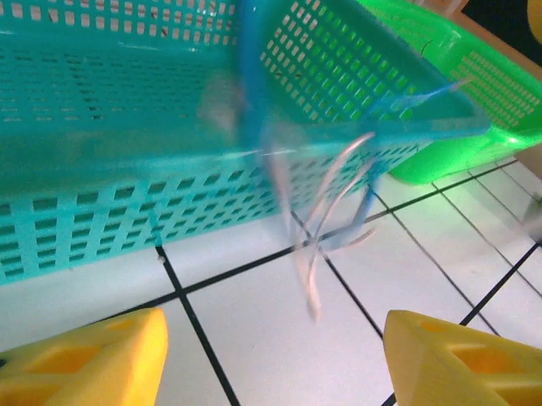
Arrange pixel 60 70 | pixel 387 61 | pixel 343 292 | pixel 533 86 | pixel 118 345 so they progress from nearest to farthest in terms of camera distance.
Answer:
pixel 118 345 → pixel 343 292 → pixel 60 70 → pixel 387 61 → pixel 533 86

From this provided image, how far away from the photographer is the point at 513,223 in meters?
0.38

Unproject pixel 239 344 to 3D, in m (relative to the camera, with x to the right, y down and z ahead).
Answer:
(-0.015, 0.069, 0.165)

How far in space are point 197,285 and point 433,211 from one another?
0.25m

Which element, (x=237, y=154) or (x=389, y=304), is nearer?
(x=237, y=154)

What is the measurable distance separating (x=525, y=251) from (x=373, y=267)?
0.731 ft

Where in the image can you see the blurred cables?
(325, 211)

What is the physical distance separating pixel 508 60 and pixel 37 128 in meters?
0.61

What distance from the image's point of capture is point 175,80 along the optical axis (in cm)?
28.4

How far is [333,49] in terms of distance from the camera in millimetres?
290

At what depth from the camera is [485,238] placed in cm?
33.3

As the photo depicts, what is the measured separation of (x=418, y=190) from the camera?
1.110 ft

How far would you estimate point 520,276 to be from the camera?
0.31 meters

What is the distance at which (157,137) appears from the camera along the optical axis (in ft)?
0.26

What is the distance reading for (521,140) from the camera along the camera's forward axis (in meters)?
0.25

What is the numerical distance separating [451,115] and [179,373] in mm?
224

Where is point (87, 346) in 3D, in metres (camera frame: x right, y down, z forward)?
(-0.039, 0.030, 0.071)

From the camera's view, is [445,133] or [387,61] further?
[387,61]
